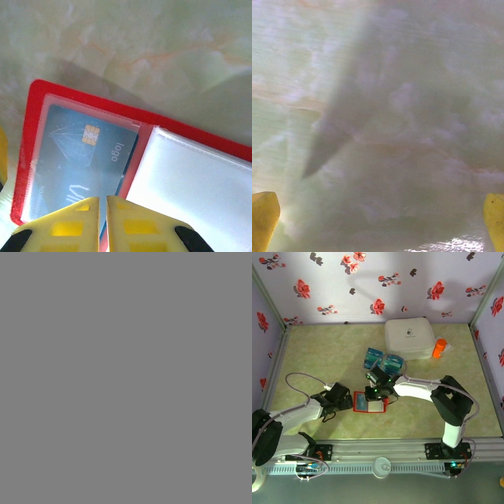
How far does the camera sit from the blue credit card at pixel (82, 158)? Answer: The estimated depth of the blue credit card at pixel (82, 158) from the camera is 12.0 centimeters.
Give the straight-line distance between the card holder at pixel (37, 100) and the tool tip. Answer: The separation between the fingertips and the card holder at pixel (37, 100) measures 6.8 centimeters.
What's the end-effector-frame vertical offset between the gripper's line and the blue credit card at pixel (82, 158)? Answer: Seen from the wrist camera, the blue credit card at pixel (82, 158) sits off the gripper axis vertically, at 0.5 centimeters up.
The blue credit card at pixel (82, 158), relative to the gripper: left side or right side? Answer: The blue credit card at pixel (82, 158) lies to the gripper's left.
